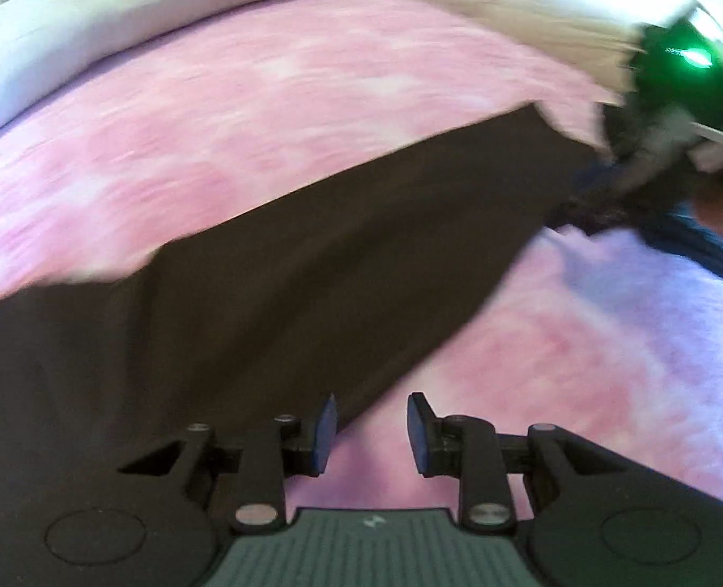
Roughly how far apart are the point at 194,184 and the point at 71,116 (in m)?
0.258

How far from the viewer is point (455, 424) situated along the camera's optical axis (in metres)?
0.102

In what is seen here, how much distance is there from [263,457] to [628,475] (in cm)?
7.9

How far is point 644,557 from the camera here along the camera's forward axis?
0.039 meters

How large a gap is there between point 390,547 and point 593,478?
1.69 inches

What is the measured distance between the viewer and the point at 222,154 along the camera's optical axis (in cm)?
32.7

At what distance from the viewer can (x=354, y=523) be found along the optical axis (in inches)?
2.32

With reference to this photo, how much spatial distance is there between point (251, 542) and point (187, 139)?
14.77 inches

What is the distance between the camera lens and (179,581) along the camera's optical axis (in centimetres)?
4.1

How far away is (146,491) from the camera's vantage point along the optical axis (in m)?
0.061

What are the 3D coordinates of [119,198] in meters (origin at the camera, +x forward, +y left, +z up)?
(0.292, 0.210, 0.084)

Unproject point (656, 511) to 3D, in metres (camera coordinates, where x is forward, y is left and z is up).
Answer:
(0.048, -0.052, -0.038)

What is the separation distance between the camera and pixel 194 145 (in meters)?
0.333

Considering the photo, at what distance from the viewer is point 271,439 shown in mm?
93

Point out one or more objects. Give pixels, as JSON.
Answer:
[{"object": "pink bedspread", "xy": [286, 124]}, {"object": "dark garment", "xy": [274, 285]}]

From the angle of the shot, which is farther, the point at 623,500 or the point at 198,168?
the point at 198,168

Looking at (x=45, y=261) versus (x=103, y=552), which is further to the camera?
(x=45, y=261)
